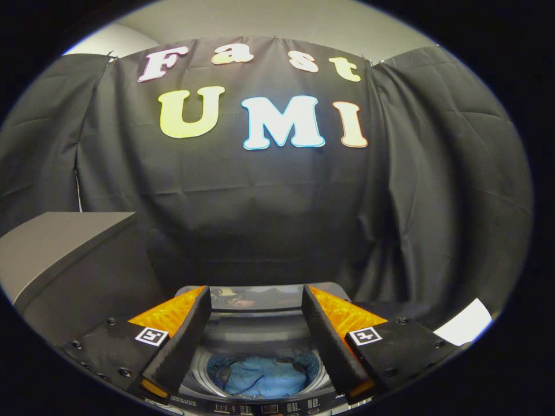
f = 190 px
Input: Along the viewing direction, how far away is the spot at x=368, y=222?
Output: 36.4 inches from the camera.
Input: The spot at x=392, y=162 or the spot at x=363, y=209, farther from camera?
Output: the spot at x=363, y=209
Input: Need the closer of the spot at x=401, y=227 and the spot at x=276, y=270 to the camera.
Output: The spot at x=401, y=227 is closer to the camera.
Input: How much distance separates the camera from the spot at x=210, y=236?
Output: The depth is 33.2 inches.
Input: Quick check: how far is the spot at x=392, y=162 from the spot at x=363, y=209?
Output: Close to 12.7 inches.
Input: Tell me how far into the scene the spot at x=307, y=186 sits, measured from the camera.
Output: 33.9 inches, roughly.
